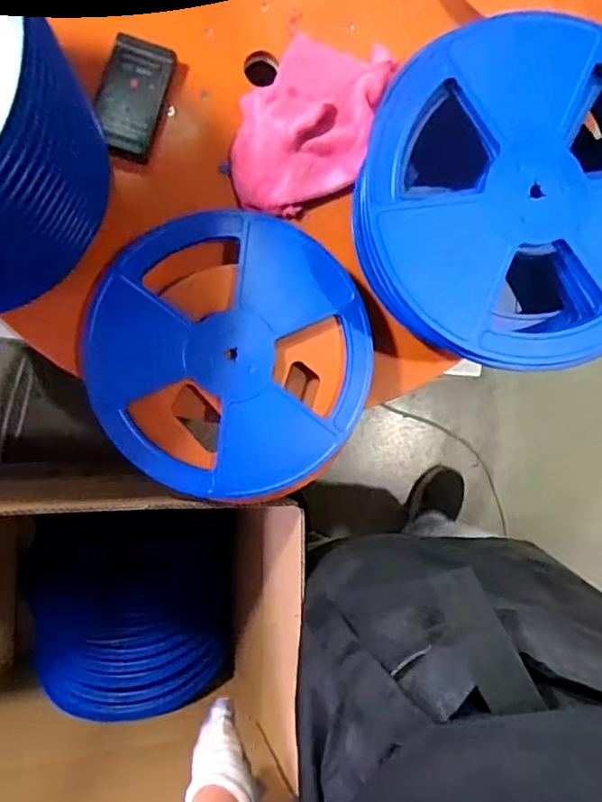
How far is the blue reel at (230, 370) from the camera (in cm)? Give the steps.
Opposite edges: (80, 355), (372, 355)
Real span parallel to the image plane ≈ 34.1 cm
Span in pixels = 372 - 80 = 292 px
Focal length ≈ 570 px
Depth = focal length × real span / span in pixels = 570 × 34.1 / 292 = 66.6 cm
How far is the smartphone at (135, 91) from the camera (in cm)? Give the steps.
Opposite edges: (149, 42), (112, 155)
Real span parallel to the image plane ≈ 14.1 cm
Span in pixels = √((149 - 112)² + (155 - 42)²) = 119 px
Depth = focal length × real span / span in pixels = 570 × 14.1 / 119 = 67.5 cm
